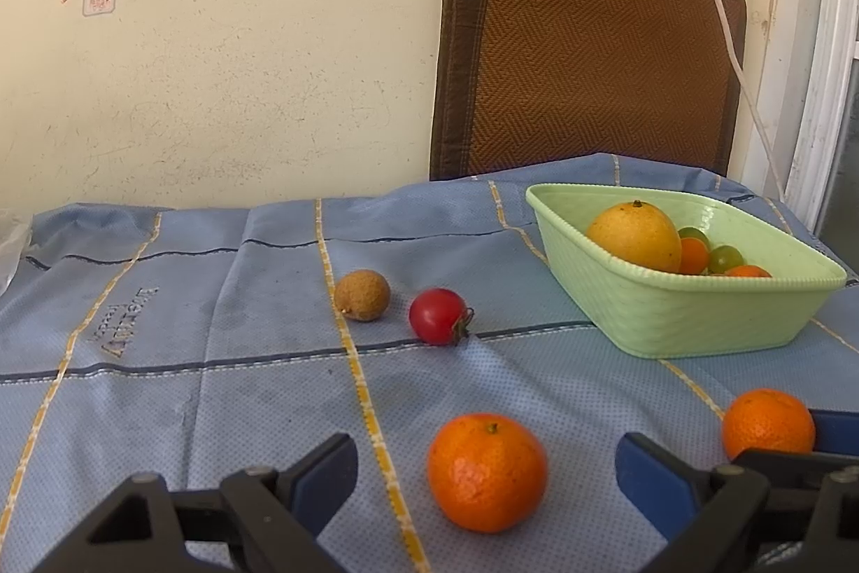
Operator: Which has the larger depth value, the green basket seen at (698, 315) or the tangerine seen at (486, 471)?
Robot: The green basket
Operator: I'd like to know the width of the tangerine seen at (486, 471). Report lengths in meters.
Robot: 0.037 m
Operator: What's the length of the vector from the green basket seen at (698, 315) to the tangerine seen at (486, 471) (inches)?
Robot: 5.7 in
